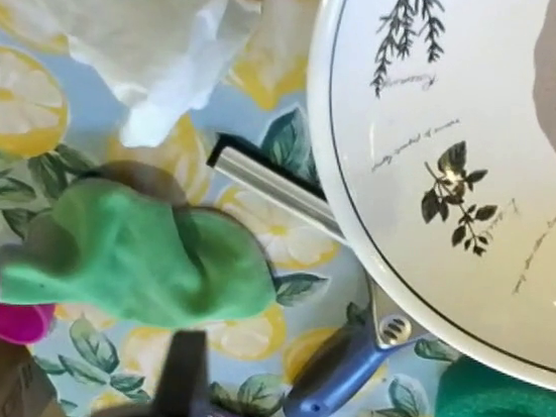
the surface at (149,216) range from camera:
450 mm.
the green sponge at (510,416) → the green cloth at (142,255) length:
253 mm.
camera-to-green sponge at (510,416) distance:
460 mm.
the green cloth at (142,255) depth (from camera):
465 mm.
